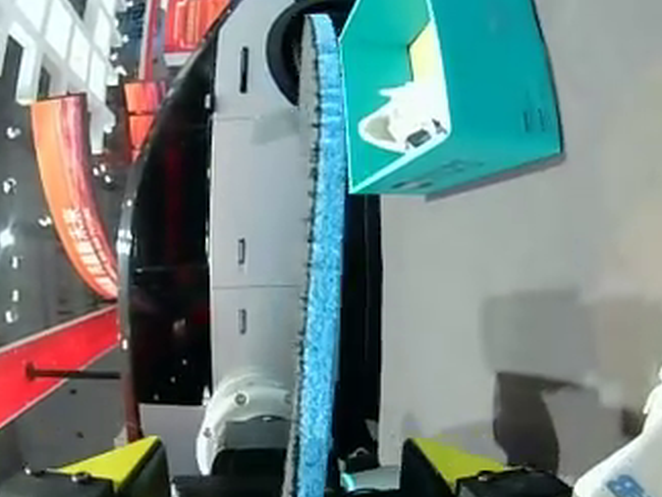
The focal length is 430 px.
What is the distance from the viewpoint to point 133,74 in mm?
6040

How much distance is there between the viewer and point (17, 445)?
491.8 centimetres

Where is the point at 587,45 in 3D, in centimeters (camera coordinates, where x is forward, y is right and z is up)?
(33.4, 25.3, 20.1)

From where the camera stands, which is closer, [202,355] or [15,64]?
[202,355]

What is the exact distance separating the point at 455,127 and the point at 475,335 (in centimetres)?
33.1

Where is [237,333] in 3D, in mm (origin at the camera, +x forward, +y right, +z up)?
(2550, -568, -511)

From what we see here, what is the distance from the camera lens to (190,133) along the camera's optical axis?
2643 mm

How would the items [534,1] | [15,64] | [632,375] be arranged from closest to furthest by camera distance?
[632,375] < [534,1] < [15,64]

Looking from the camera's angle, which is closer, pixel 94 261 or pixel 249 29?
pixel 249 29

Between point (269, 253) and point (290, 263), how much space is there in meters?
0.14

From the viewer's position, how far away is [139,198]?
8.288ft

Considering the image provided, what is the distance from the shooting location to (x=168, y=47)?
18.823ft

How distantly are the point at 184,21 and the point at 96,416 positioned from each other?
626.9cm

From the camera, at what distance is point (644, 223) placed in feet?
0.96

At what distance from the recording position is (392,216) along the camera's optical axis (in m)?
0.93

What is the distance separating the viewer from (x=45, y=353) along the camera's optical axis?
18.202ft

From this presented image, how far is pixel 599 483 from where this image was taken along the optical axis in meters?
0.15

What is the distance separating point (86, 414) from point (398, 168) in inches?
271.41

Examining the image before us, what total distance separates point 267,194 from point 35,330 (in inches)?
213.25

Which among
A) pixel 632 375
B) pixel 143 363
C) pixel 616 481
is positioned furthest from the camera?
pixel 143 363

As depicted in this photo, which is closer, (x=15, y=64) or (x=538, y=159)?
(x=538, y=159)

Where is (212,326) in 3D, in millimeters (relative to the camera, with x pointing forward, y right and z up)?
(2528, -716, -472)

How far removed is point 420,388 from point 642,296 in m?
0.53
